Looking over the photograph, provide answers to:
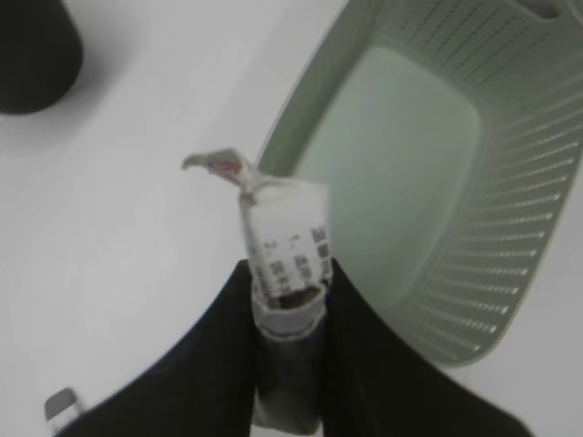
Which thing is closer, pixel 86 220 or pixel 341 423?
pixel 341 423

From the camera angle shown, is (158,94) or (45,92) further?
(158,94)

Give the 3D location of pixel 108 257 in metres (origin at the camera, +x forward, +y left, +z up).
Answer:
(0.270, 0.111, -0.033)

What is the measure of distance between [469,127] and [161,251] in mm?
229

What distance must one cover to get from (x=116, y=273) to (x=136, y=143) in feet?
0.265

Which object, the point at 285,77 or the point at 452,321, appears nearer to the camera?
the point at 452,321

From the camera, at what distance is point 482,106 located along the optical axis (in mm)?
325

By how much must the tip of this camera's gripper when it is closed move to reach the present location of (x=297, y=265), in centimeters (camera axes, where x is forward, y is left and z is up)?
(-3.1, -0.2, 1.3)

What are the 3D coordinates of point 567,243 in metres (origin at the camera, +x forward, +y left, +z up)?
(0.323, -0.196, -0.030)

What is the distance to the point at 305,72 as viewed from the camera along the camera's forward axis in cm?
25.7

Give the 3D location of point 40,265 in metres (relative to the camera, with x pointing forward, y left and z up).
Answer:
(0.263, 0.147, -0.037)

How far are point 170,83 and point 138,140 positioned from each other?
4.3 centimetres

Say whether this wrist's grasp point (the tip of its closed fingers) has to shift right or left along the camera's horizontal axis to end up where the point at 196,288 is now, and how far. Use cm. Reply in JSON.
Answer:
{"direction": "left", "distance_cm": 5.9}

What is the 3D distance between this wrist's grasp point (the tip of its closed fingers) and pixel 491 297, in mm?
157

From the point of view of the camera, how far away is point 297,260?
9.0cm

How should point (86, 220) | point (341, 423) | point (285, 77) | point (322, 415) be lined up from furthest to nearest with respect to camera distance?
point (285, 77)
point (86, 220)
point (322, 415)
point (341, 423)

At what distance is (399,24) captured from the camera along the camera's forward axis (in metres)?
0.307

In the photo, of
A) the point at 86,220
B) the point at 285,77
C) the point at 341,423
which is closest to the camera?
the point at 341,423

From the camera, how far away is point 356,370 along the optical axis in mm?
71

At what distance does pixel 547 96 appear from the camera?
0.277 metres

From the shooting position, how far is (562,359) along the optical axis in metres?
0.311

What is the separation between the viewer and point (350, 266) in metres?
0.294

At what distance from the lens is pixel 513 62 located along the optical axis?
0.286m

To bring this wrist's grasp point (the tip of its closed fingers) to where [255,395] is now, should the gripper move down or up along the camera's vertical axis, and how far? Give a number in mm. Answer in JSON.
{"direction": "down", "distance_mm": 20}

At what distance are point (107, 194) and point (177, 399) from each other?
0.234 m

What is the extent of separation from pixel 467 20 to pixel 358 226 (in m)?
0.144

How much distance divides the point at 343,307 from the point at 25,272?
0.778ft
